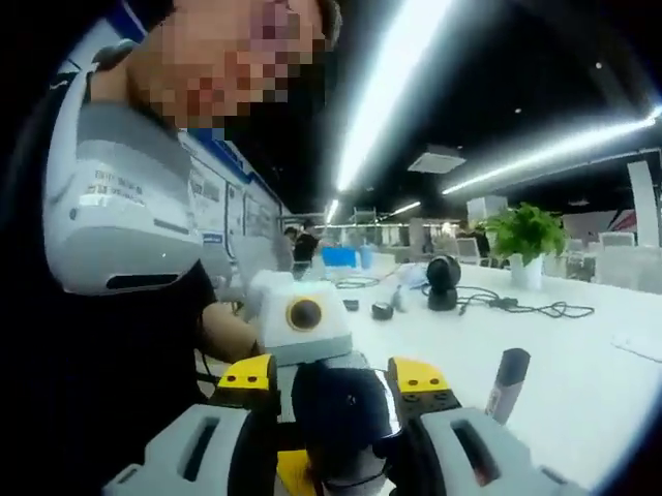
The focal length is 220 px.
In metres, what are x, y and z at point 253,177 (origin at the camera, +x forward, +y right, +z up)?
(3.654, -1.606, 1.454)

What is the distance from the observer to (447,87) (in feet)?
5.702

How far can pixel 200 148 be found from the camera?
185.7 centimetres

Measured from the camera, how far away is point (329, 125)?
2786mm

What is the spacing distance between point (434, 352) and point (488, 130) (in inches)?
138.53

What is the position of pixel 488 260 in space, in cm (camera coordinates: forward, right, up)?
(283.4, 228.6, -8.3)

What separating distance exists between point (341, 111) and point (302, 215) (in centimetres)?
332.2

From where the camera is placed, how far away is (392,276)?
107.5cm

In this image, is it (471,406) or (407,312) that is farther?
(407,312)

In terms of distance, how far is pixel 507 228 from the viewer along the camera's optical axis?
2.001 feet

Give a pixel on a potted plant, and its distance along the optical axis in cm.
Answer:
(528,236), 54.2 cm

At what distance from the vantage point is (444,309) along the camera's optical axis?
0.503 m

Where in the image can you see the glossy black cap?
(347, 419)

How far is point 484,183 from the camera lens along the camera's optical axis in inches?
145.11

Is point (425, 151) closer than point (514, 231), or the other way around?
point (514, 231)

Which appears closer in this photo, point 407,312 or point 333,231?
point 407,312

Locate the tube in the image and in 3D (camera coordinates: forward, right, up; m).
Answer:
(508, 382), at (0.120, 0.142, -0.108)

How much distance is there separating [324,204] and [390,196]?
1778mm

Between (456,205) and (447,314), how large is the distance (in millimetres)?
4989

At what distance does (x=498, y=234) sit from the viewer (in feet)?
2.136
